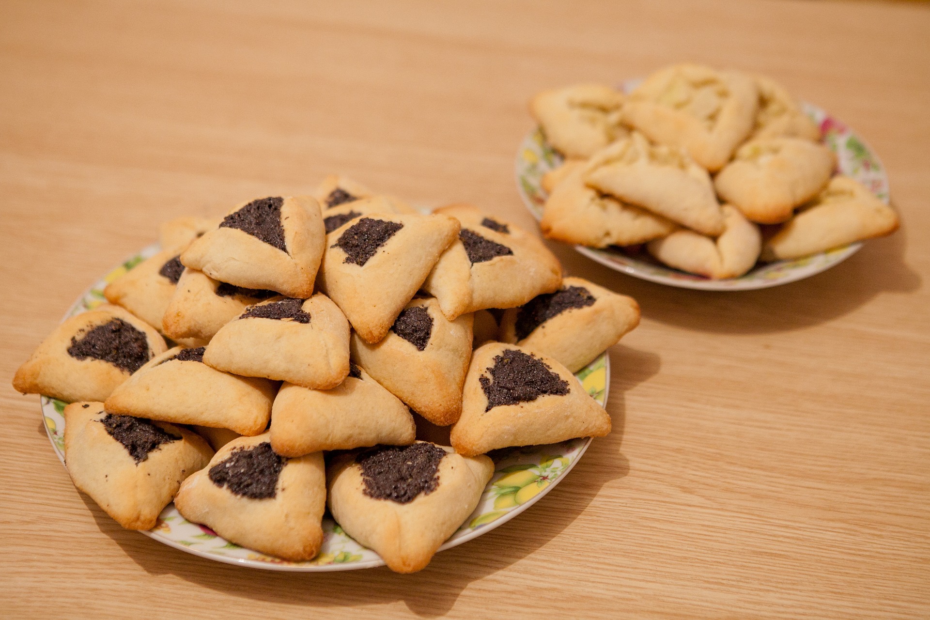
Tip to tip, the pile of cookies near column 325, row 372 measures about 261 mm.
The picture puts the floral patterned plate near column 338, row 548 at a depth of 379 mm.
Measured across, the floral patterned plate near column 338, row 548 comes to 206 mm.
